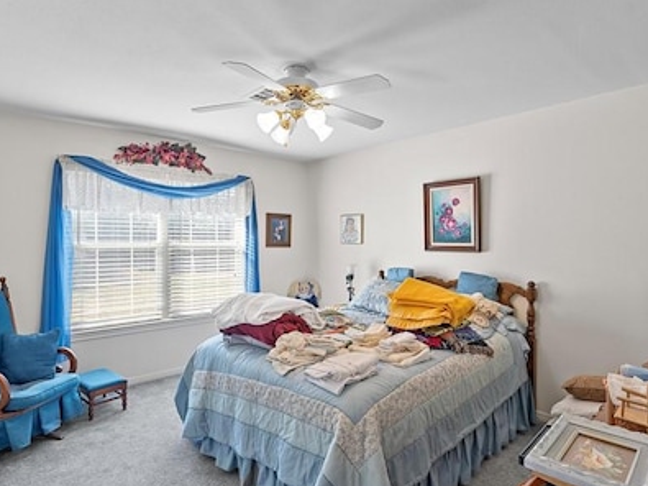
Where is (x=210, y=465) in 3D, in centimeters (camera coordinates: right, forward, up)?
(-72, 266, -142)

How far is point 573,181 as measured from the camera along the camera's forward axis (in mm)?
3132

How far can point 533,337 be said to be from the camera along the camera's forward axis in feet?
10.9

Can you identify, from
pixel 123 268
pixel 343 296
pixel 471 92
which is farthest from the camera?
pixel 343 296

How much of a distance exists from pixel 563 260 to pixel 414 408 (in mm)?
1880

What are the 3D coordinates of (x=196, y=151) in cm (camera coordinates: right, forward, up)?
(-133, 431, 95)

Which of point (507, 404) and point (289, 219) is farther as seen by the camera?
point (289, 219)

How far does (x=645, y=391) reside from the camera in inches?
56.2

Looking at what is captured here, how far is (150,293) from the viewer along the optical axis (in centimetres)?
425

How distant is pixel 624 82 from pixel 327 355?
2658 millimetres

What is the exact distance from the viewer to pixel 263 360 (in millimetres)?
2477

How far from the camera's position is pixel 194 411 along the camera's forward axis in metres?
2.71

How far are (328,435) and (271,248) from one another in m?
3.32

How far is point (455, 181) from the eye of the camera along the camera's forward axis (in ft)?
12.5

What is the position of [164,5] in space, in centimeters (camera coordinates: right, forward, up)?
(-71, 186, 106)

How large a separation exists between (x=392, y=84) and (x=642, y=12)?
52.5 inches

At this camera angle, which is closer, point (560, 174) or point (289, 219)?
point (560, 174)

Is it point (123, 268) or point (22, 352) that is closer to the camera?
point (22, 352)

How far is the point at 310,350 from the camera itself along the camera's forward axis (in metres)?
2.41

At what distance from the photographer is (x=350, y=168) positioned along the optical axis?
4.89 metres

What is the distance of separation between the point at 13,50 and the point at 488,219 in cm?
353

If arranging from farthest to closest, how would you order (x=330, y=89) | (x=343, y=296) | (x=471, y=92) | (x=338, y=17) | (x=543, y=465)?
(x=343, y=296) → (x=471, y=92) → (x=330, y=89) → (x=338, y=17) → (x=543, y=465)

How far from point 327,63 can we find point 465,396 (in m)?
2.12
